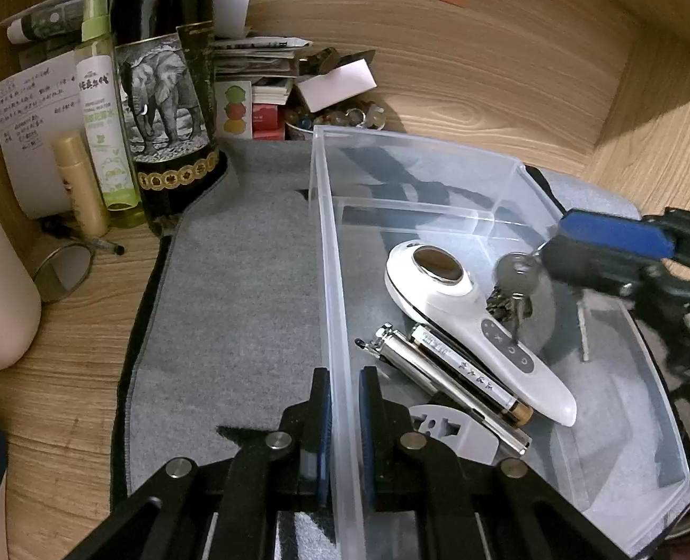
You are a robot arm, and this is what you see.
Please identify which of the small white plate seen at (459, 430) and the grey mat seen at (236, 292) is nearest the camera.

the small white plate

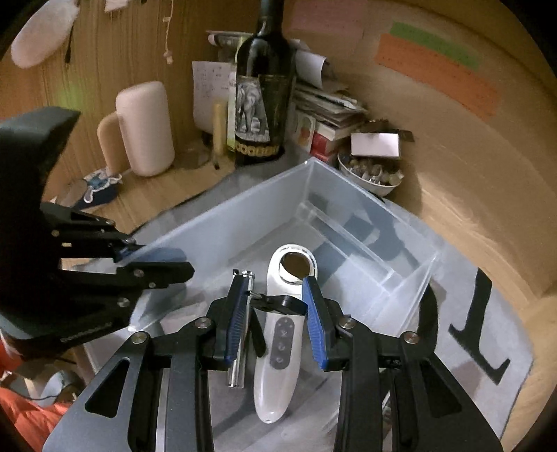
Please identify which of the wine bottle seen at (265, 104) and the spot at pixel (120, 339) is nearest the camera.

the spot at pixel (120, 339)

